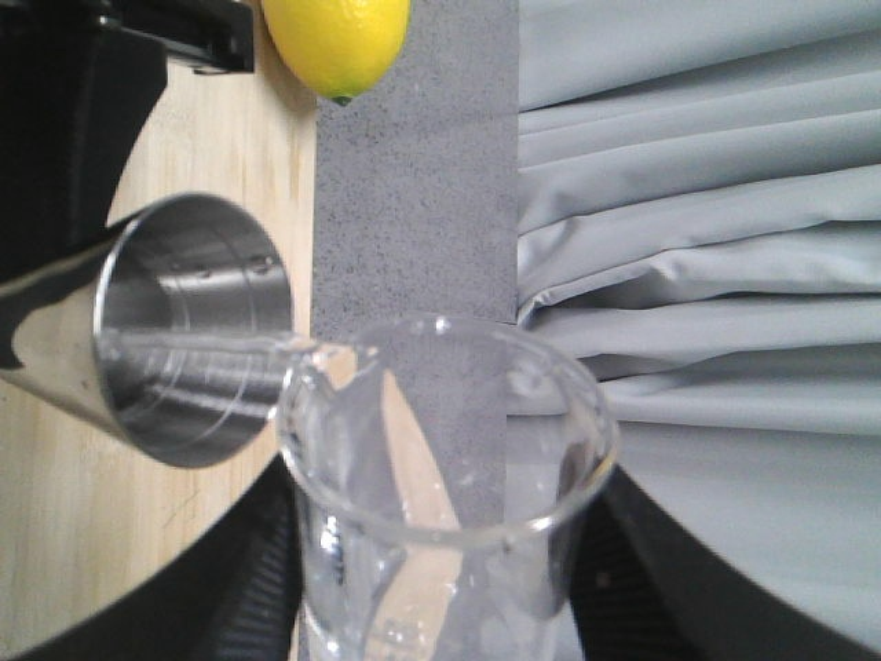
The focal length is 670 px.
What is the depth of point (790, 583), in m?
0.524
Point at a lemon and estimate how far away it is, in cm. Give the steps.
Location: (337, 44)
Edges: (280, 52), (398, 52)
Span in pixels = 398 - 280 = 118 px
Physical span ~ 5.1 cm
Depth = focal length * physical span / span in pixels = 670 * 5.1 / 118 = 29.0 cm
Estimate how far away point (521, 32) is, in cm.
64.7
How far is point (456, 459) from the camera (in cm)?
13.1
